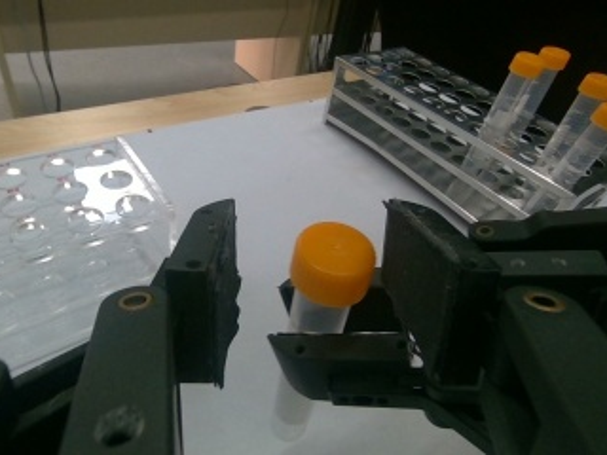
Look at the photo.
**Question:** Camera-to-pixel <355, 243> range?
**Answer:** ~0.125 m

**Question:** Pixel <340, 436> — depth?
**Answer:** ~0.211 m

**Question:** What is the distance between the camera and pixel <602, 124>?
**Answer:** ~0.267 m

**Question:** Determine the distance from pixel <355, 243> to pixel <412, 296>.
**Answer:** ~0.032 m

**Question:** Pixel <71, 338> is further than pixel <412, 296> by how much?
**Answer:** ~0.121 m

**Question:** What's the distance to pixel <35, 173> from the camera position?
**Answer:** ~0.208 m

